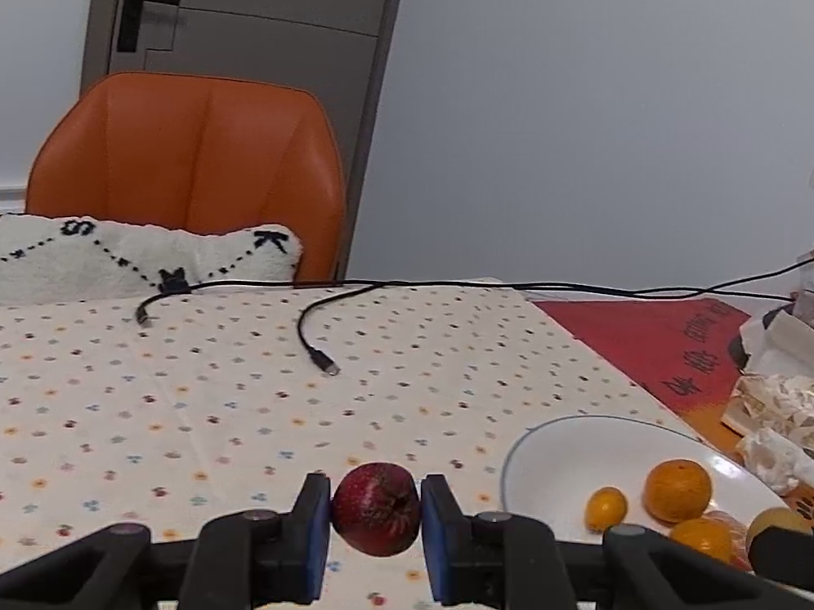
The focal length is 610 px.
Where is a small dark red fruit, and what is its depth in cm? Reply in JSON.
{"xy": [373, 505], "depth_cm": 13.6}
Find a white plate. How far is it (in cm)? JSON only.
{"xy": [569, 457], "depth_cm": 35.0}
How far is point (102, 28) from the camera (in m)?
1.288
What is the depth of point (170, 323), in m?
0.457
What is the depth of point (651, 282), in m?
1.033
